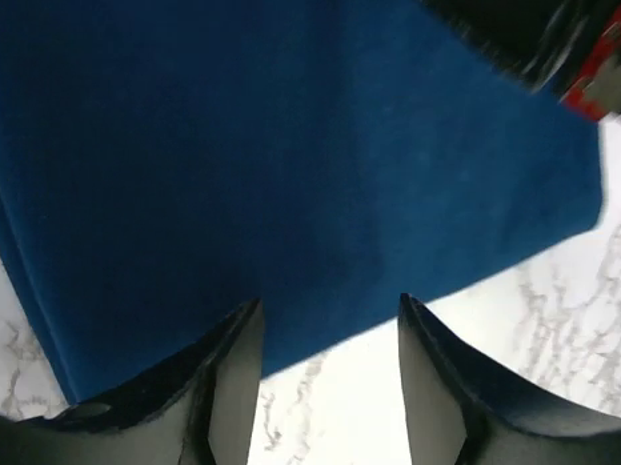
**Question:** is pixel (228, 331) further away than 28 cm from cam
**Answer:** no

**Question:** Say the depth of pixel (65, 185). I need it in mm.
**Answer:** 129 mm

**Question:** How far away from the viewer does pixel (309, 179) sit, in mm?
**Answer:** 158 mm

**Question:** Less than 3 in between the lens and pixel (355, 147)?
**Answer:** no

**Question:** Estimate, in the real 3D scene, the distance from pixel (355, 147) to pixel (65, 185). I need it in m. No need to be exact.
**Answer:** 0.08 m

